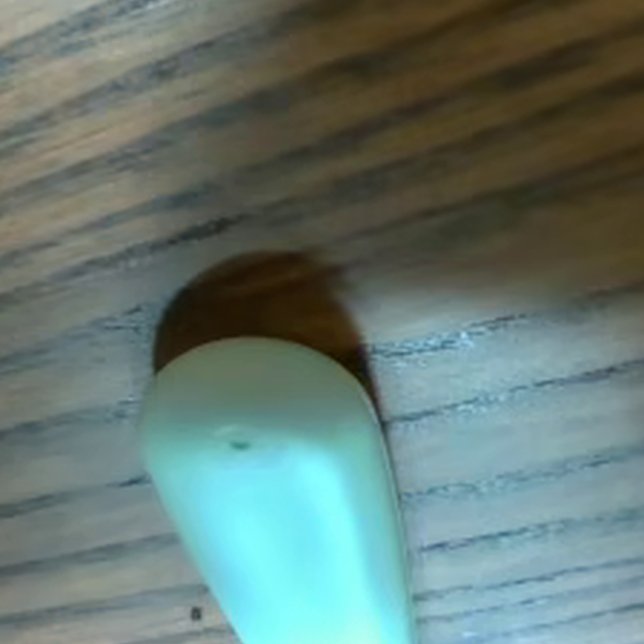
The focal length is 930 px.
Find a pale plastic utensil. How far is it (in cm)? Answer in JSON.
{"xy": [267, 462], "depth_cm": 7.9}
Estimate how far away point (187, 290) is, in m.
0.08
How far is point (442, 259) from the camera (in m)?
0.08
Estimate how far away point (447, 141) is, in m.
0.07
